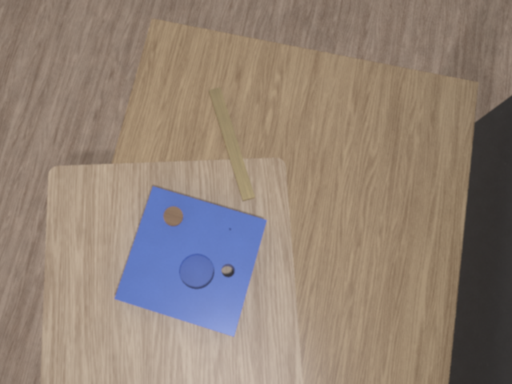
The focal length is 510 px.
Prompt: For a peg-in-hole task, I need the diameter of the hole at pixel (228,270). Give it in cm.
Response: around 2 cm

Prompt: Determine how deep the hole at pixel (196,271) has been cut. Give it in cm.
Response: around 2 cm

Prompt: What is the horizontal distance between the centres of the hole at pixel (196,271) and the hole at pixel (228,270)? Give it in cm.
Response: around 5 cm

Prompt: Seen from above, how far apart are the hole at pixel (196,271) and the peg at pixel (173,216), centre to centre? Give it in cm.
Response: around 9 cm

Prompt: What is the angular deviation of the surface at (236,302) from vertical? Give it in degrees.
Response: around 90 deg

